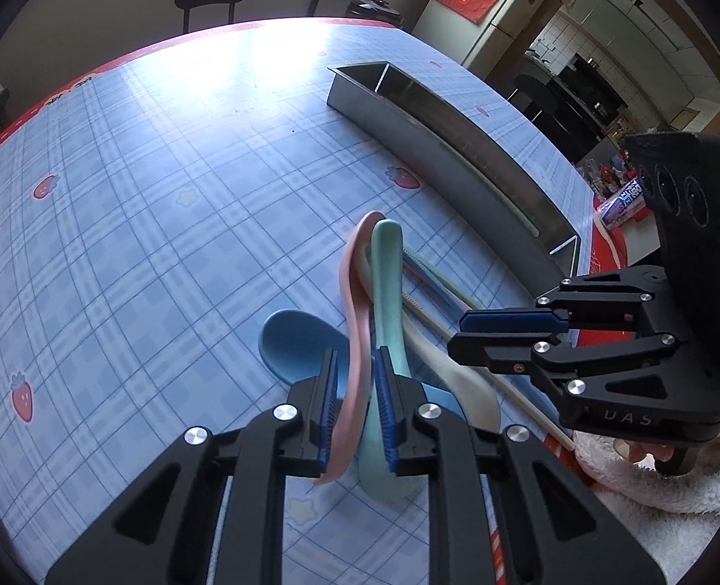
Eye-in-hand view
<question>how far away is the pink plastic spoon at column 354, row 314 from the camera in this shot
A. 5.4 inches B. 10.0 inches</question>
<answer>A.</answer>
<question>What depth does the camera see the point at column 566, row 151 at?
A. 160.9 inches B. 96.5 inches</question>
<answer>B.</answer>
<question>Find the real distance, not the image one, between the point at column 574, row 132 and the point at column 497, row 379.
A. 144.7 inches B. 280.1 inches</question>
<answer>A.</answer>
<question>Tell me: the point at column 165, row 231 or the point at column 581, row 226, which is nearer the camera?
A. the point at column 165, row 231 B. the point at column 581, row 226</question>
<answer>A.</answer>
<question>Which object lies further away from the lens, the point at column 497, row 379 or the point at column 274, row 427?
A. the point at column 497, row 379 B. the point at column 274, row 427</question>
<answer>A.</answer>
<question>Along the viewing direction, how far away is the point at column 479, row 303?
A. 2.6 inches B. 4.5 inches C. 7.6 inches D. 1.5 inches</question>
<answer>C.</answer>
